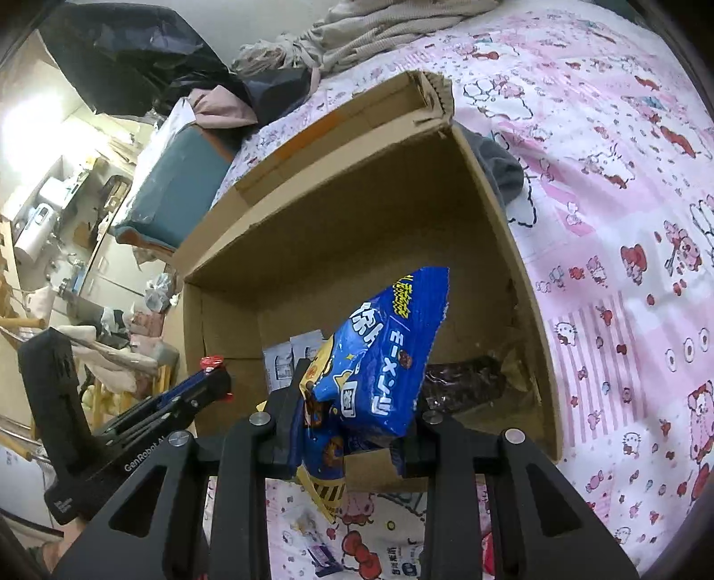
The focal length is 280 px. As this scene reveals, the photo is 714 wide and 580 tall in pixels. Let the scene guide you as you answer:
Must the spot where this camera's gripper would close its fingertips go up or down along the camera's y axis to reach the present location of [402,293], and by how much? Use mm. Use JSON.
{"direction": "up", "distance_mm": 38}

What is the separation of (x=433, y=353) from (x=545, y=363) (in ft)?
0.394

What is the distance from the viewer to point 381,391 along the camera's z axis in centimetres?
7.2

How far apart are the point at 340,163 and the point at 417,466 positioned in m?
0.171

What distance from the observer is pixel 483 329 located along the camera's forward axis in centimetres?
19.1

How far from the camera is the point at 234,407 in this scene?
25.7 cm

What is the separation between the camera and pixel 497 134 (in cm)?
23.4

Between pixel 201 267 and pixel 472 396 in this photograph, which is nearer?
pixel 472 396

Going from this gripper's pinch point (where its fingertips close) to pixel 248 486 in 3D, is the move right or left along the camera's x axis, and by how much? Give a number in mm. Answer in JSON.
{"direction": "left", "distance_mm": 24}

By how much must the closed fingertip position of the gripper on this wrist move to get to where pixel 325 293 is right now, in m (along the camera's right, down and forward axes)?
(-0.022, -0.040, 0.147)

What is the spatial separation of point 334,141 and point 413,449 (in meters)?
0.330

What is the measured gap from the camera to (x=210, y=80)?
2.207 feet

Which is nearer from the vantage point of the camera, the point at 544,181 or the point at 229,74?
the point at 544,181

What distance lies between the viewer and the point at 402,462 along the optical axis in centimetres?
6.8

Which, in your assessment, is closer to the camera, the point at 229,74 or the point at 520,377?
the point at 520,377

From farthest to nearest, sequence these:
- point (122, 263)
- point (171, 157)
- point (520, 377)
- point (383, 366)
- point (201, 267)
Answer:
point (122, 263) → point (171, 157) → point (201, 267) → point (520, 377) → point (383, 366)

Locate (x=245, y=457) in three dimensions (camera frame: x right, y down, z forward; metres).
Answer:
(-0.027, 0.043, 0.061)

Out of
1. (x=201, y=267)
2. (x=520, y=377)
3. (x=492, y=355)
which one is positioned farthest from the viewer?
(x=201, y=267)

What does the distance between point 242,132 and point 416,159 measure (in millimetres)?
947

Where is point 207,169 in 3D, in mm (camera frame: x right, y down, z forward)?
(-401, -370, 662)

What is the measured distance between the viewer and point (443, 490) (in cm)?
5.0

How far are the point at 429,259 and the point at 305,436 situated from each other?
179 mm

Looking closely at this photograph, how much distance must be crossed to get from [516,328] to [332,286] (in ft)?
0.567

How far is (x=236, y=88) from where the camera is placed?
28.36 inches

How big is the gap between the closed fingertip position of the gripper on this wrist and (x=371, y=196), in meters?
0.120

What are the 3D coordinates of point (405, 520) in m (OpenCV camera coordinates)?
(0.051, 0.190, 0.173)

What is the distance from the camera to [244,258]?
0.773ft
